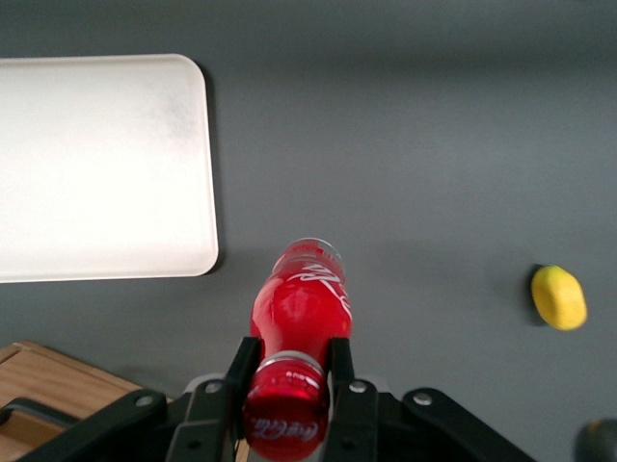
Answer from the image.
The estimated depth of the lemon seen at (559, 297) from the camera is 44.8 cm.
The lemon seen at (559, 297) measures 6.1 cm across.
